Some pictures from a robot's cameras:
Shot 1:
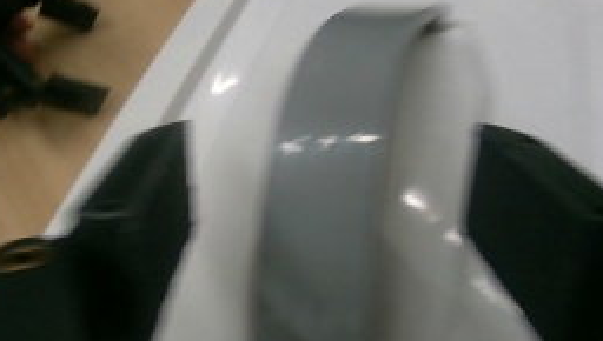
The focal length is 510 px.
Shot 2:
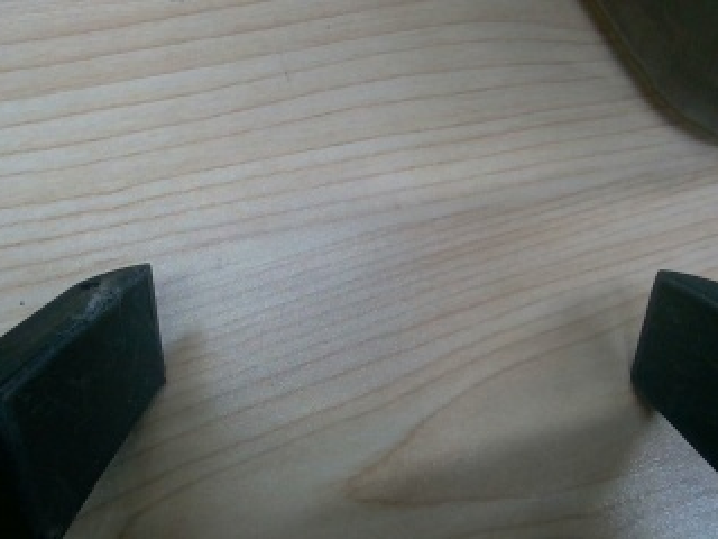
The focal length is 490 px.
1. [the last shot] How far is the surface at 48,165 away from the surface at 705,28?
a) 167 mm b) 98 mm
a) 167 mm
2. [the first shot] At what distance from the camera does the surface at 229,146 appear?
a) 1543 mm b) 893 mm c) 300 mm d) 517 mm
c) 300 mm
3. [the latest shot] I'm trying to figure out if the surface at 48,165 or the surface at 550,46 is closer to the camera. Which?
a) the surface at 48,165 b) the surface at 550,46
a) the surface at 48,165
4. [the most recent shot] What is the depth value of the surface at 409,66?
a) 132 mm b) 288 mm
a) 132 mm
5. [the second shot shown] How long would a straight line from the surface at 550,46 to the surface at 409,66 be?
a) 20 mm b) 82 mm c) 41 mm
c) 41 mm
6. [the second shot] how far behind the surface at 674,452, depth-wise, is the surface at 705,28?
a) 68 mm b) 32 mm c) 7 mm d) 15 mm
b) 32 mm
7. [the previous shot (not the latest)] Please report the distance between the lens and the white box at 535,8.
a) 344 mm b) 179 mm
a) 344 mm
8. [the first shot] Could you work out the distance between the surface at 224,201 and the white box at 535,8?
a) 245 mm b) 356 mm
a) 245 mm
